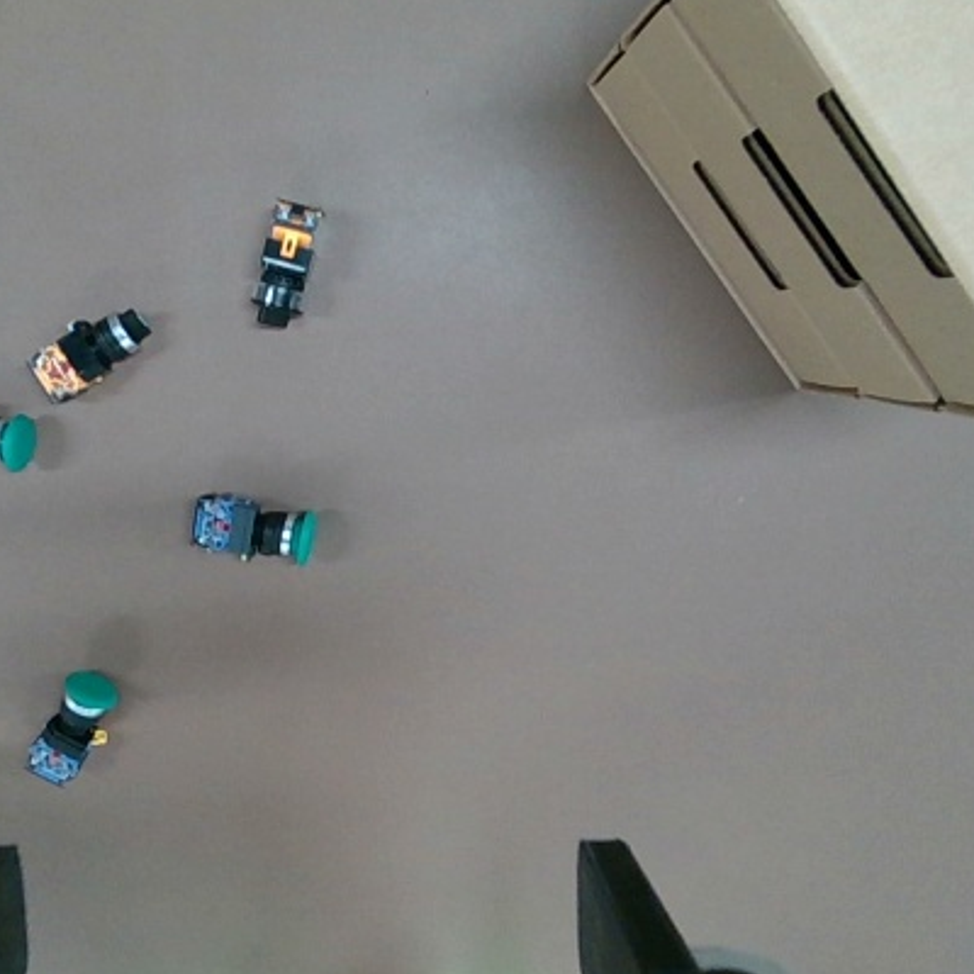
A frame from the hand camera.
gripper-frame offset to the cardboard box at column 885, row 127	Right by 21.1 cm, up by 18.3 cm, forward by 21.1 cm
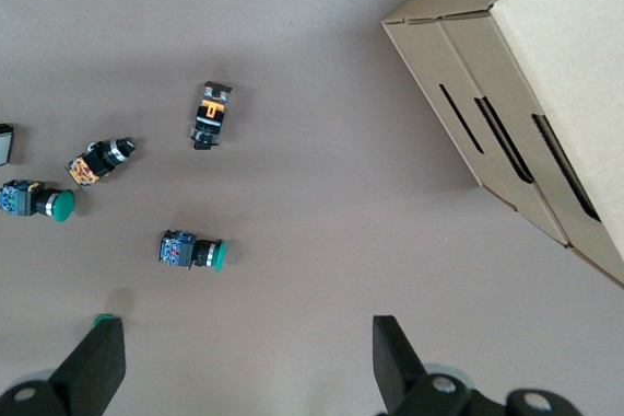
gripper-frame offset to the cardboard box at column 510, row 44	Right by 14.5 cm, up by 12.1 cm, forward by 8.9 cm
